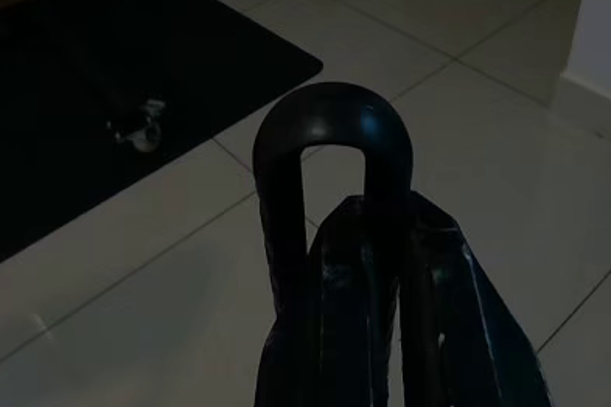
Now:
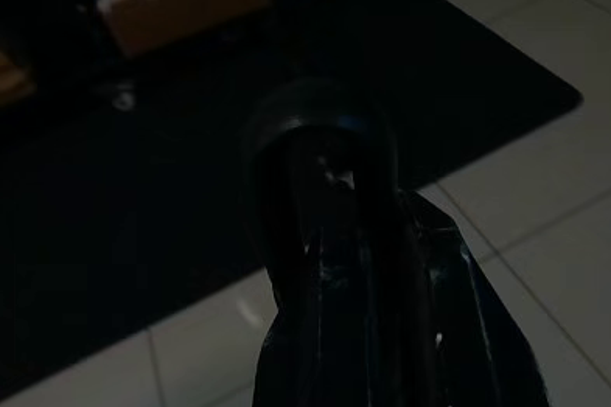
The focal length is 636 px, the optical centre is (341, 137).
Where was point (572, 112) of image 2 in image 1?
[316, 76]
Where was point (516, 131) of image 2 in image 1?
[274, 94]
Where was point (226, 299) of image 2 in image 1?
[25, 256]
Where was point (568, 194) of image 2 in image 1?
hidden
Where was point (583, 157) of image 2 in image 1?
hidden
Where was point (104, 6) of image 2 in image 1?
out of view
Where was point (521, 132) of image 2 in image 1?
[278, 95]
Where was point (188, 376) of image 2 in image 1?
out of view
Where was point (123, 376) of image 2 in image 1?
out of view
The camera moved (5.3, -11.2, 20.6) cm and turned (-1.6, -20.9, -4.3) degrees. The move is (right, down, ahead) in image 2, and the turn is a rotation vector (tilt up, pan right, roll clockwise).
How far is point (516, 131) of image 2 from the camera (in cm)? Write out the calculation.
Same point in image 1: (274, 94)
Lens distortion: small
Without the rotation = (274, 94) rotated by (1.6, 20.9, 4.3) degrees = (514, 78)
Shift in y = 78 − 131 = -53 px
Pixels from centre = 78 − 137 = -59 px
Depth = (focal length × move down − pixels from centre × move ahead) / shift = (636 × (-11.2) − (-59) × 20.6) / (-53) = (-7123.2 − (-1215.4)) / (-53) = -5907.8 / (-53) = 111.5 cm
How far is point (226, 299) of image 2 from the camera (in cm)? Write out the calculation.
Same point in image 1: (25, 256)
Lens distortion: small
Without the rotation = (25, 256) rotated by (1.6, 20.9, 4.3) degrees = (274, 213)
Shift in y = 213 − 299 = -86 px
Pixels from centre = 213 − 137 = 76 px
Depth = (focal length × move down − pixels from centre × move ahead) / shift = (636 × (-11.2) − 76 × 20.6) / (-86) = (-7123.2 − 1565.6) / (-86) = -8688.8 / (-86) = 101.0 cm
